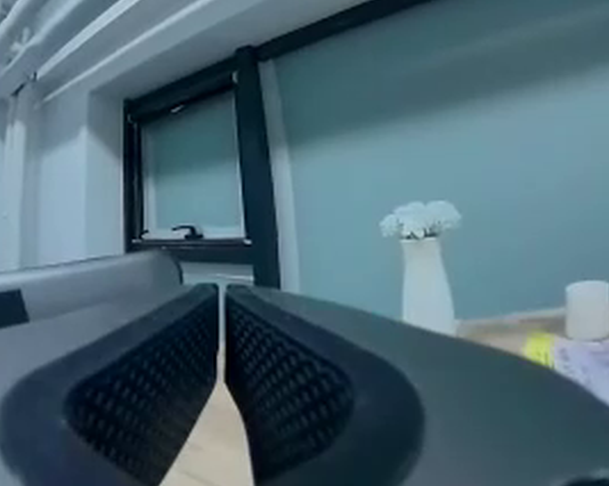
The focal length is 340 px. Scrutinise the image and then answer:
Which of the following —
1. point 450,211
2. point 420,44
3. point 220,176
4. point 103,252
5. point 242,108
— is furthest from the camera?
point 103,252

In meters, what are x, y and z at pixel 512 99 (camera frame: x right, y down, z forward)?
(0.685, -0.405, 0.996)

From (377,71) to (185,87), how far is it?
37.26 inches

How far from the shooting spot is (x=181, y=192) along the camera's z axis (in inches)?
65.80

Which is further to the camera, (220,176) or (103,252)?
(103,252)

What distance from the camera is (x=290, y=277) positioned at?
56.19 inches

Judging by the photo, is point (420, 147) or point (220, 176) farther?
point (220, 176)

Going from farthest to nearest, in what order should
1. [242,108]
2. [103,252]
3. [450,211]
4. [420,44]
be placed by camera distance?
1. [103,252]
2. [242,108]
3. [420,44]
4. [450,211]

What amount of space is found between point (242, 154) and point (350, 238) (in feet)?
1.776

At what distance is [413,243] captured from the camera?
61.2cm

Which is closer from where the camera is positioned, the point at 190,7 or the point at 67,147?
the point at 190,7

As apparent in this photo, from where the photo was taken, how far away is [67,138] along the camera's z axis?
5.316 feet

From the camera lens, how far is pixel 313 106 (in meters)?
1.306

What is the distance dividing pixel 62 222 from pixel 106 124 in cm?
62.1

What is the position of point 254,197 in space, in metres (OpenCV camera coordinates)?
(-0.196, -0.176, 1.365)

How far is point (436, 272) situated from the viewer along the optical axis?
61.8cm

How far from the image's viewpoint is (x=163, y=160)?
1.713 meters

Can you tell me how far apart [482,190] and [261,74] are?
3.235 ft

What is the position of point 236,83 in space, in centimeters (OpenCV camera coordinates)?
(-28.6, -68.5, 136.2)

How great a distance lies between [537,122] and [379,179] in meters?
0.547

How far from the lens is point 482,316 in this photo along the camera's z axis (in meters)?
1.144

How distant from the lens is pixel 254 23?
1.124m

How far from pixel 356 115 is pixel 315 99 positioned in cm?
18.9
